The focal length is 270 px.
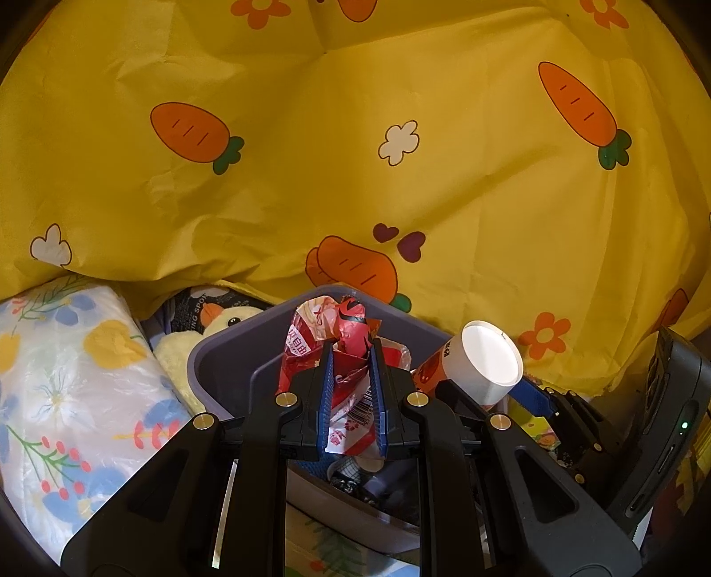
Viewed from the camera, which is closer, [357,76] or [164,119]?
[164,119]

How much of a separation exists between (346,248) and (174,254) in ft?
0.908

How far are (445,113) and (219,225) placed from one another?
39.4cm

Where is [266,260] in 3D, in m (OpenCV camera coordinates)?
(-0.163, -0.044, 0.500)

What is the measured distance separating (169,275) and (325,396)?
41.0cm

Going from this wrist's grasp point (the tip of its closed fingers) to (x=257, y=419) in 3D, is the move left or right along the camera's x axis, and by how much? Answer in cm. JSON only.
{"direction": "left", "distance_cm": 2.7}

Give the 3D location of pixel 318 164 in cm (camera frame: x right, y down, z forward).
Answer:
(-5.3, -18.8, 40.0)

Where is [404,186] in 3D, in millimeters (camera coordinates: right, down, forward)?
(70, -129, 341)

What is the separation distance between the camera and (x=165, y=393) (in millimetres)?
191

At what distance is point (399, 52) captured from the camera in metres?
0.282

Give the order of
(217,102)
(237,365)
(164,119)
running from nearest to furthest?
(237,365) < (164,119) < (217,102)

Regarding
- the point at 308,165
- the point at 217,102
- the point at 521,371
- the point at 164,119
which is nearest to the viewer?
the point at 521,371

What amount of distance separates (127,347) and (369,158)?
0.389 meters

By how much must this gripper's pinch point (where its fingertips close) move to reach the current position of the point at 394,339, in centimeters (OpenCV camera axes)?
(5.2, 3.4, 19.0)

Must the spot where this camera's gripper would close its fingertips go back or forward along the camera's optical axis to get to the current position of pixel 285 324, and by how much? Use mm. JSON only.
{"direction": "forward", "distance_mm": 135}

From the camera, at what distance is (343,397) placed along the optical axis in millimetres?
118

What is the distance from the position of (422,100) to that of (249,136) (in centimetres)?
26.6

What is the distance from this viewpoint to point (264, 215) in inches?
17.88

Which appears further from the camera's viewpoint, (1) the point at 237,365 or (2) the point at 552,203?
(2) the point at 552,203

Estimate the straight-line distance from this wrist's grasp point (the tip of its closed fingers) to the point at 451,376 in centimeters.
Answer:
6.5

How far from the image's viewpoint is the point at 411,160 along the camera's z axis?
0.326 metres

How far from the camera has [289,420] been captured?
7.0 centimetres

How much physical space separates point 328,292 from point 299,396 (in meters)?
0.244

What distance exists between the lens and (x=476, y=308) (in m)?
0.374

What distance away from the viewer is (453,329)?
0.403m

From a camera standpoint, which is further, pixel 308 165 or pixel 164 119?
pixel 308 165

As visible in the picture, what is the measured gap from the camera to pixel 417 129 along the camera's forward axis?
1.028 feet
